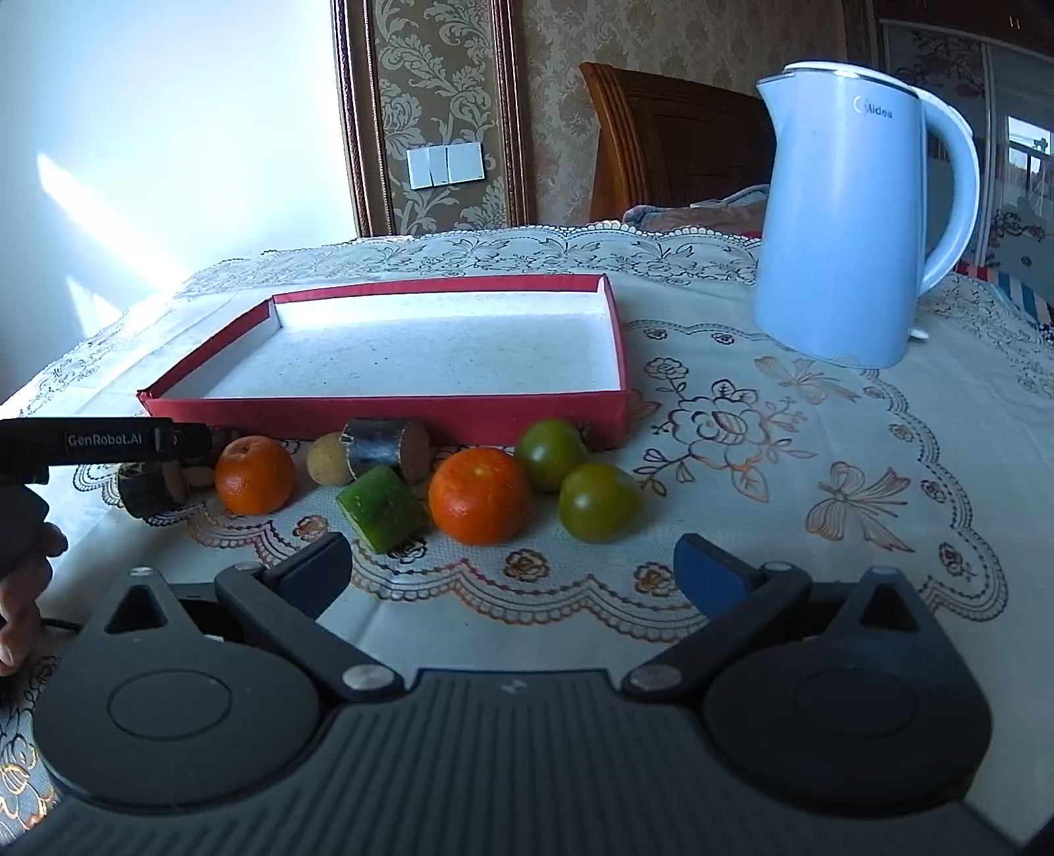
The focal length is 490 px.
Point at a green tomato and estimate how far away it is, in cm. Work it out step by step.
Location: (601, 500)
Edge pixels: (560, 488), (635, 518)
Apparent size = √((635 - 560)² + (518 - 488)²) = 81 px
True size ≈ 3.3 cm
Depth = focal length · true size / apparent size = 490 · 3.3 / 81 = 20.0 cm
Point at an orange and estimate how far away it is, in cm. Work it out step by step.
Location: (477, 492)
Edge pixels: (428, 496), (531, 496)
Apparent size = 531 - 428 = 103 px
True size ≈ 4.2 cm
Depth = focal length · true size / apparent size = 490 · 4.2 / 103 = 20.0 cm
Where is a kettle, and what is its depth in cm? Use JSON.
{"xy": [843, 265], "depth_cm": 28.7}
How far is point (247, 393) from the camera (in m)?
0.34
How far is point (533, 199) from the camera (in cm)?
116.2
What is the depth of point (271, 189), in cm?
84.6
